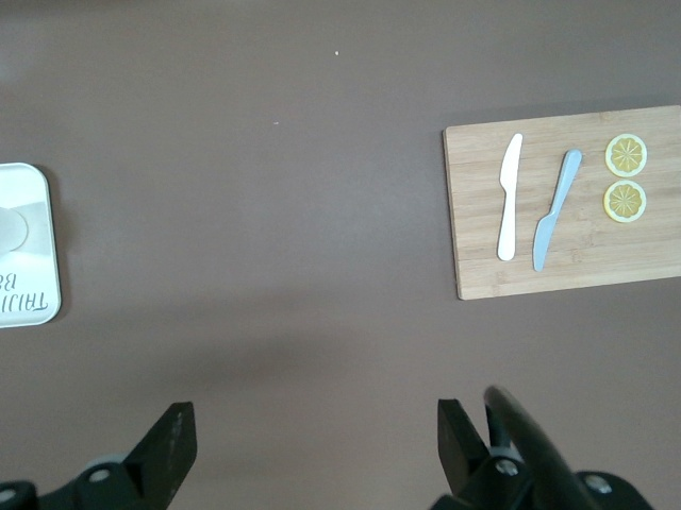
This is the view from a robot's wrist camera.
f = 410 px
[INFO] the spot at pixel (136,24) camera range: 21.9 inches
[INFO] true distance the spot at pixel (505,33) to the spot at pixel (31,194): 27.1 inches
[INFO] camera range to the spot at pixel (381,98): 22.3 inches
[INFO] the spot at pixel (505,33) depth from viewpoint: 22.4 inches
